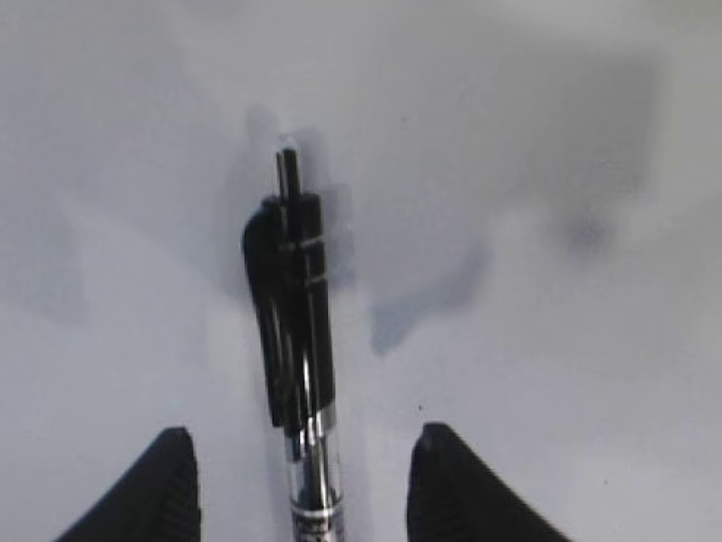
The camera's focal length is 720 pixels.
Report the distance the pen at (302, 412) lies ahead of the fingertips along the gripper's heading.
Looks like 2.4 centimeters.

